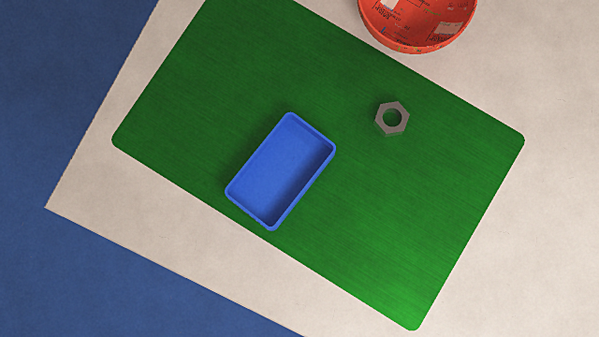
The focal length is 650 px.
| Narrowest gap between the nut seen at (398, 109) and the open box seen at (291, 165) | 0.059 meters |
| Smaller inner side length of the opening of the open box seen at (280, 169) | 0.071 meters |
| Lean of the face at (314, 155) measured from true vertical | 90° |
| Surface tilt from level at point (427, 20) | 2° |
